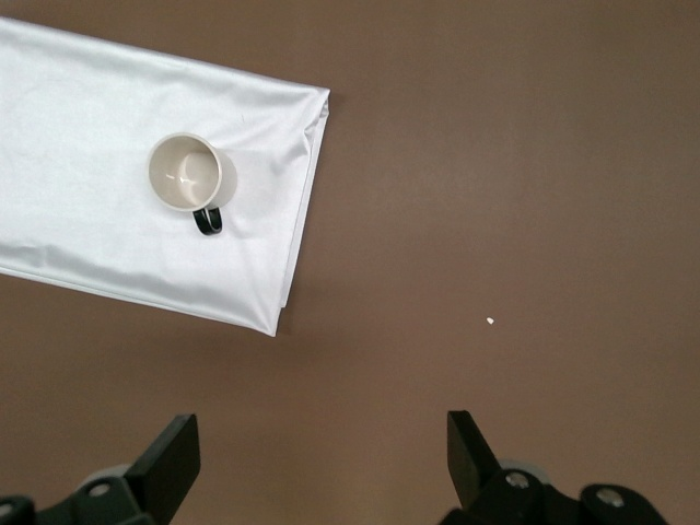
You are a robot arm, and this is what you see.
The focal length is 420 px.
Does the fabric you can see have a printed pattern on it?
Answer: No, it is plain, with only some soft creases and folds.
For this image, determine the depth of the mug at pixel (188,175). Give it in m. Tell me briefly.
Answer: Roughly 0.597 metres from the viewpoint.
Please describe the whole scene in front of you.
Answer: I'm looking down at a mostly empty brown surface with a folded white cloth at the upper left and a white mug with a black handle resting on it. A tiny white speck lies on the bare surface to the right. The two black fingers of my gripper reach in from the bottom left and bottom right.
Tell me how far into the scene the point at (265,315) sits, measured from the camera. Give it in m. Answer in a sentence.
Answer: Its depth is about 0.599 metres.
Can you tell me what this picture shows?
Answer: It shows a white mug with a black handle on a folded white cloth, which lies on a brown surface, with dark gripper fingers at the bottom edge.
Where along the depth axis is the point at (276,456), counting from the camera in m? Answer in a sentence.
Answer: It's roughly 0.631 metres from the lens.
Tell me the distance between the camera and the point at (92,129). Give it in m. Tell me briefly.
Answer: Roughly 0.594 metres.
